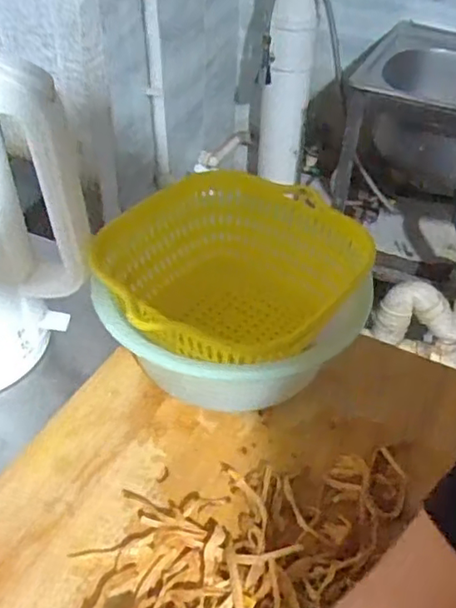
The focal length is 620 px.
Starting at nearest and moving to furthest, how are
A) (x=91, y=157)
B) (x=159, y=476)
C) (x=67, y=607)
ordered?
1. (x=67, y=607)
2. (x=159, y=476)
3. (x=91, y=157)

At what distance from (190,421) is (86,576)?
5.55 inches

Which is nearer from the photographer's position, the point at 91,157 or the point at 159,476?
the point at 159,476

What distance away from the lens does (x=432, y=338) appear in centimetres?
140.8

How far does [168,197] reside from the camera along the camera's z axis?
0.551 m

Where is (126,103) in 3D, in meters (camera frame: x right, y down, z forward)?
(-0.177, -0.350, 1.109)

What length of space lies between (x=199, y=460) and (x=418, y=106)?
0.782m

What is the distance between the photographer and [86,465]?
467 millimetres

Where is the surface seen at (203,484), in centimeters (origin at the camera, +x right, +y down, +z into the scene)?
(-1.8, 13.5, 45.6)

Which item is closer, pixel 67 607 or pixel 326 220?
pixel 67 607

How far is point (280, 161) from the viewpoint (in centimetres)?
155.4

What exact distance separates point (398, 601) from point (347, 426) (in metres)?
0.208

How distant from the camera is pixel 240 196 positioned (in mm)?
567

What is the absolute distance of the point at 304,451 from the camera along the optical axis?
1.567 feet

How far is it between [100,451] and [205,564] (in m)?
0.124

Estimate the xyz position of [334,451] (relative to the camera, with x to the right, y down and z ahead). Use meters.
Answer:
(0.084, 0.116, 0.477)

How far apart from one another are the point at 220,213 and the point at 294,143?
969 mm

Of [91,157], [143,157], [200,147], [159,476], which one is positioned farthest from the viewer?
[200,147]

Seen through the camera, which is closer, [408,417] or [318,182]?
[408,417]

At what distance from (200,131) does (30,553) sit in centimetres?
111.7

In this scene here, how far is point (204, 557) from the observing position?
40.9cm

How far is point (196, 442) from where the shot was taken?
0.483 m

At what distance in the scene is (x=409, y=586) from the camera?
29.7 centimetres
